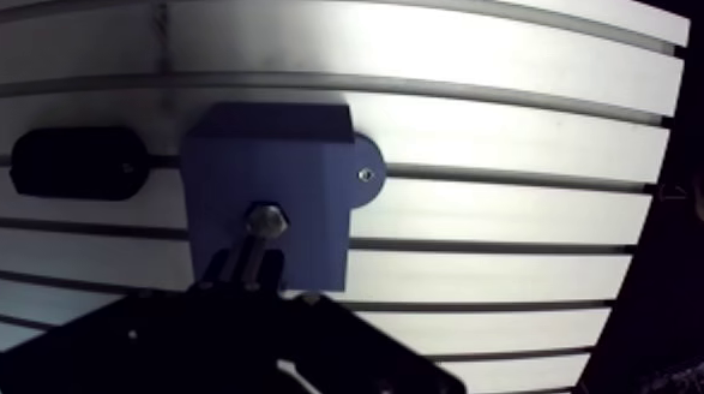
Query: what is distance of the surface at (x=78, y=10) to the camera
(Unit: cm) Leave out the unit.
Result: 22.1
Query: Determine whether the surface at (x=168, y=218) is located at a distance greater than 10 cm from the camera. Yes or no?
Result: Yes
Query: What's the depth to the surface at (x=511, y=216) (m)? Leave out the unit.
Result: 0.284
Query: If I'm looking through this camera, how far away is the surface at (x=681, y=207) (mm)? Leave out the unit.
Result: 1399
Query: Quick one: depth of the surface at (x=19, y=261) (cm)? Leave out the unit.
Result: 28.7
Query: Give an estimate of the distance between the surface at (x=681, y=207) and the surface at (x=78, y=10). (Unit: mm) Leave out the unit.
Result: 1835
